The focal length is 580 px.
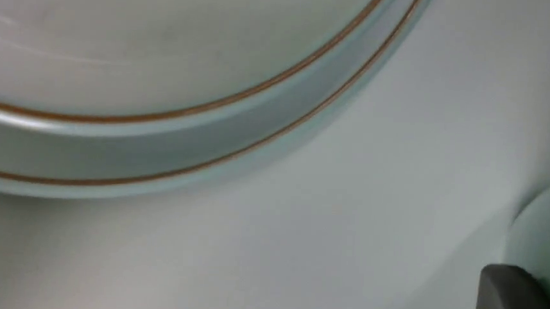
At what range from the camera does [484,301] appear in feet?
0.368

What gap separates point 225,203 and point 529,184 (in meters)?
0.085

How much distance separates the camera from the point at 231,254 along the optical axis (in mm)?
153

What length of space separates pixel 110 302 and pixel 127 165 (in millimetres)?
42

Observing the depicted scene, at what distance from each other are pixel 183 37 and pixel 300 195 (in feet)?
0.163

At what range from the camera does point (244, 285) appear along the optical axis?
154mm

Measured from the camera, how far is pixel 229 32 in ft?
0.459

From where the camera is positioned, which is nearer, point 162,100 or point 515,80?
point 162,100

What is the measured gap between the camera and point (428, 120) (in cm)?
15.5

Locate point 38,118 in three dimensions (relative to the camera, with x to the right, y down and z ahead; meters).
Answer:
(-0.051, -0.008, 0.130)

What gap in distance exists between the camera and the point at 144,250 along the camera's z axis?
0.494 ft

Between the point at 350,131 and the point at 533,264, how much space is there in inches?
2.25

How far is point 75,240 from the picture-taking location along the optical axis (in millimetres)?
149

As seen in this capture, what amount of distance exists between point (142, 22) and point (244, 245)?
0.200ft

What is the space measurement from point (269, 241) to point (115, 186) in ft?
0.142

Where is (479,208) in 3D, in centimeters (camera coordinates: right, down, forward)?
(5.7, 1.5, 15.8)

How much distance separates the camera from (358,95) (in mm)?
152

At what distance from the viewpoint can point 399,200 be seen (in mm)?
156

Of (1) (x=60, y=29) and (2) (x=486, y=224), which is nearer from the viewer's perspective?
(1) (x=60, y=29)

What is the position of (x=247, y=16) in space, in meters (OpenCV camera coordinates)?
(-0.007, -0.033, 0.140)
